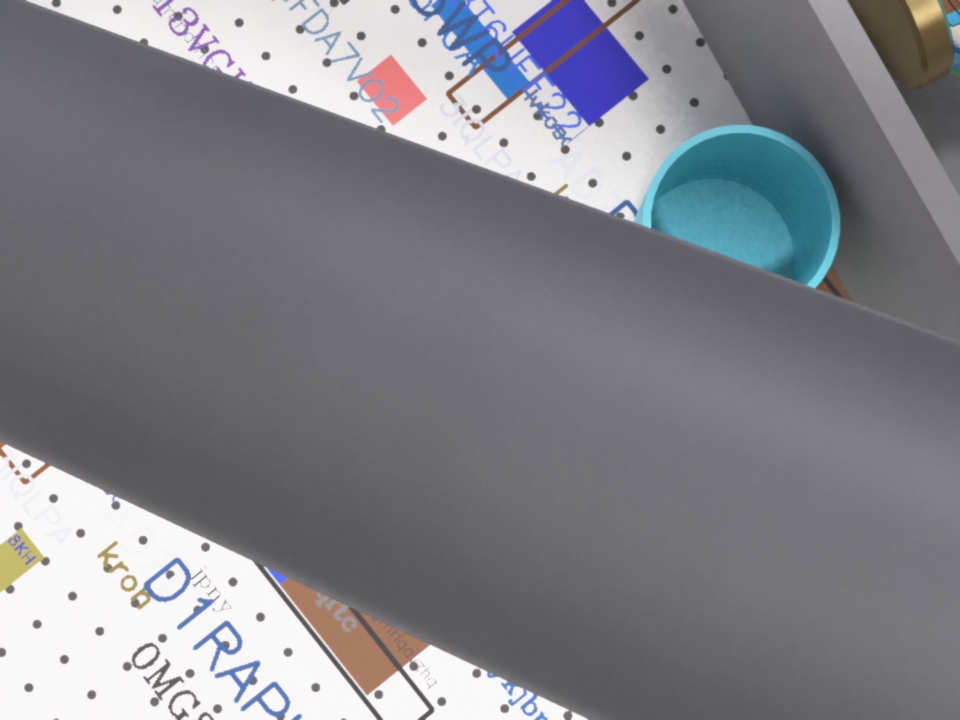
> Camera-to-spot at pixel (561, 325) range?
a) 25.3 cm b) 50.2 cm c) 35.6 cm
a) 25.3 cm
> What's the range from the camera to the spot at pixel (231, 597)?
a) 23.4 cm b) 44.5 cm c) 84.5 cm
c) 84.5 cm
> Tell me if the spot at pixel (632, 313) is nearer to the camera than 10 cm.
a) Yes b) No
b) No
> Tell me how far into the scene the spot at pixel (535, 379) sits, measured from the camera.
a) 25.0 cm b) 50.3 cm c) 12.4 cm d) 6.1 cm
a) 25.0 cm
